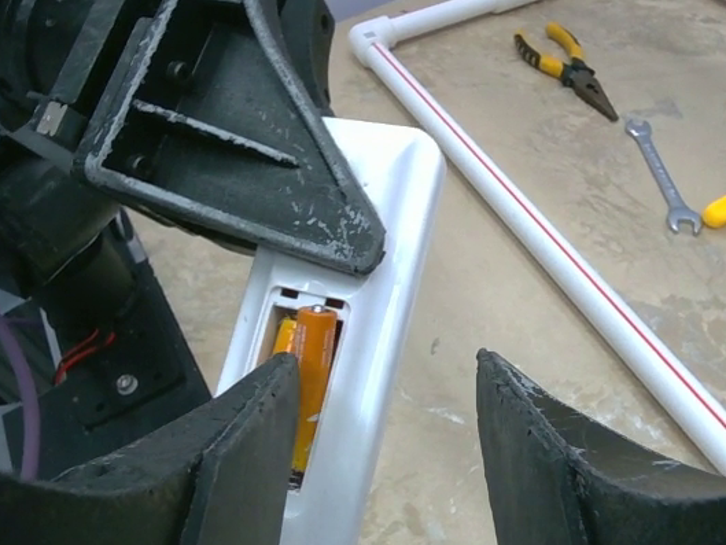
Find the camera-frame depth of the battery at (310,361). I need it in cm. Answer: around 15.6 cm
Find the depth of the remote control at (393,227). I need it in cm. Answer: around 16.3 cm
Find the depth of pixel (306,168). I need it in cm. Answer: around 16.2 cm
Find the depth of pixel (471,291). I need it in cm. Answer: around 42.1 cm
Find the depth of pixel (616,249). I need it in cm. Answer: around 42.5 cm
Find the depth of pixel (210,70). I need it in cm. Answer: around 17.6 cm
